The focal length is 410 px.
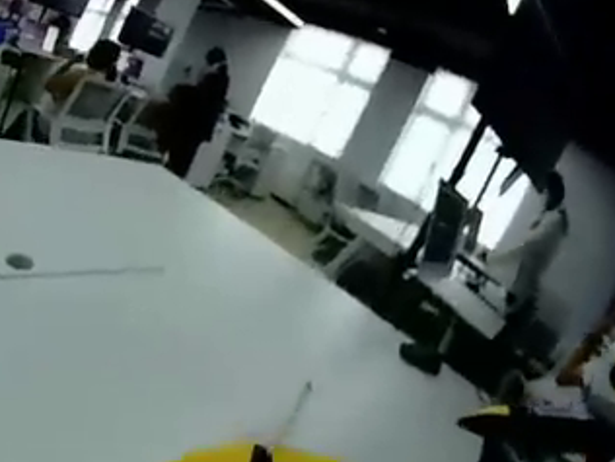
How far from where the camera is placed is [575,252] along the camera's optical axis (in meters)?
3.291

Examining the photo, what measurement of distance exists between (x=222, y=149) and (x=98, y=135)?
5.654ft

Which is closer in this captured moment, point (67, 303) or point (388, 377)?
point (67, 303)

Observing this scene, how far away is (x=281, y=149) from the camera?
443.1cm

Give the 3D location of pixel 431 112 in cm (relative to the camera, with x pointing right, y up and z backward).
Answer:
(136.2, 128.5, -422.7)

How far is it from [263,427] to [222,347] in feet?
0.448

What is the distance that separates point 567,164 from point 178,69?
5.215m

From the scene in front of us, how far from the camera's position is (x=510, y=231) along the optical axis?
3596mm

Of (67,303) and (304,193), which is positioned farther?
(304,193)

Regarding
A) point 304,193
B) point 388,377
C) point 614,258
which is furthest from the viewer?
point 304,193

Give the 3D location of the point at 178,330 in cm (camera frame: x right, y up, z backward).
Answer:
(-16.4, -12.7, -49.9)

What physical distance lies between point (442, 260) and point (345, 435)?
70.7 cm

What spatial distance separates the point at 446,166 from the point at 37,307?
13.692 ft

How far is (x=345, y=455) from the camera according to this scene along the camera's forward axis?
0.425 metres

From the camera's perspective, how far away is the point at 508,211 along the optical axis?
362.4cm

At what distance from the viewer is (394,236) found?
7.149 ft

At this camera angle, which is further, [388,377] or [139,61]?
[139,61]

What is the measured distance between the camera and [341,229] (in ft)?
8.145

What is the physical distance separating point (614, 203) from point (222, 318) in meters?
4.029

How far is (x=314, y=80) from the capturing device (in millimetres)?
4841

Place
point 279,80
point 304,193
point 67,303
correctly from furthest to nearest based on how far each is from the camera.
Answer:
point 279,80 → point 304,193 → point 67,303

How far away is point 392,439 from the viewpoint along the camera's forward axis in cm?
49.3

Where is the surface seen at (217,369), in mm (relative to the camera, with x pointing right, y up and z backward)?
(-106, -165, -465)
